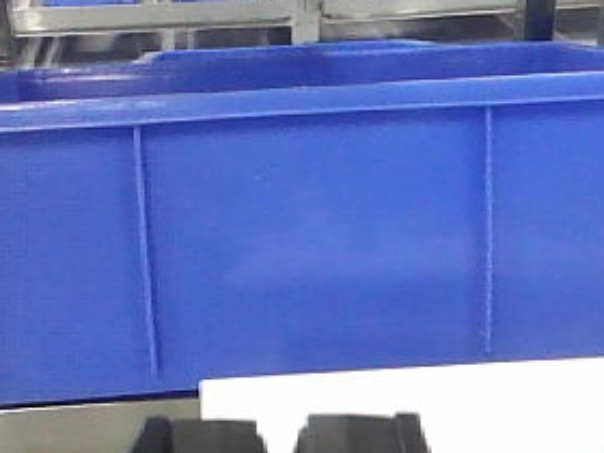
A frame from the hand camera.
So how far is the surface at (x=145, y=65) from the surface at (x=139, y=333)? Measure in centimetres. 40.6
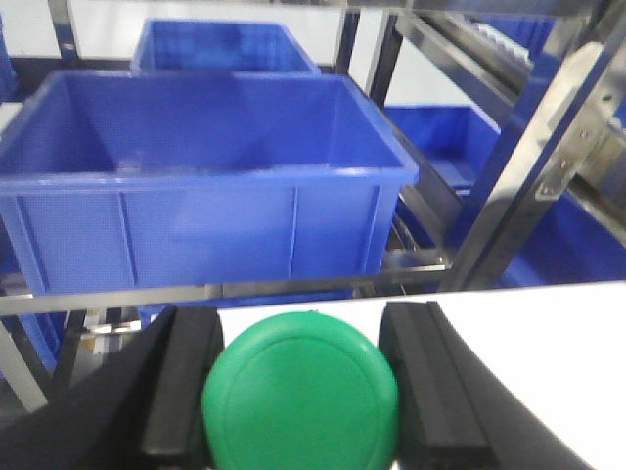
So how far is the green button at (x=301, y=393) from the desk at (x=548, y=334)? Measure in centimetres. 57.4
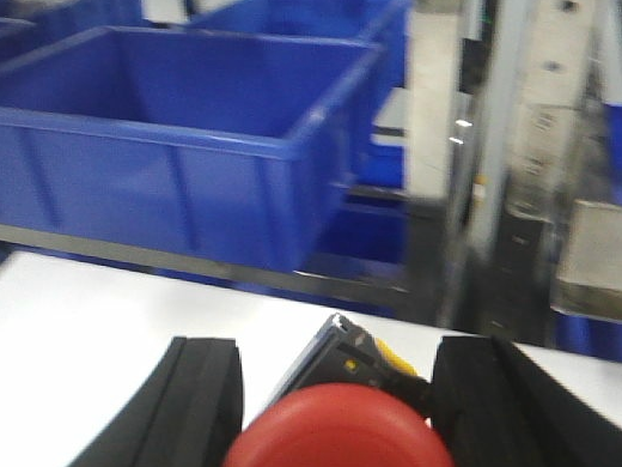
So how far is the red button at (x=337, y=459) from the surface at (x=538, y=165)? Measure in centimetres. 49.4
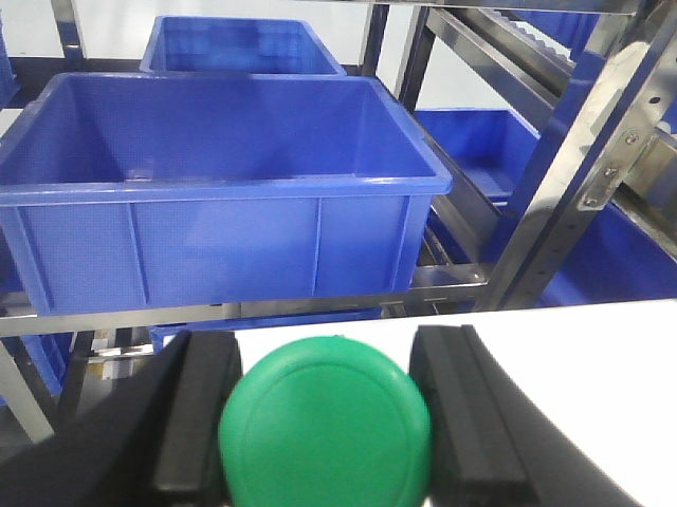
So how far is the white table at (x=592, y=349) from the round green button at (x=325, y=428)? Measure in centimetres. 58.4
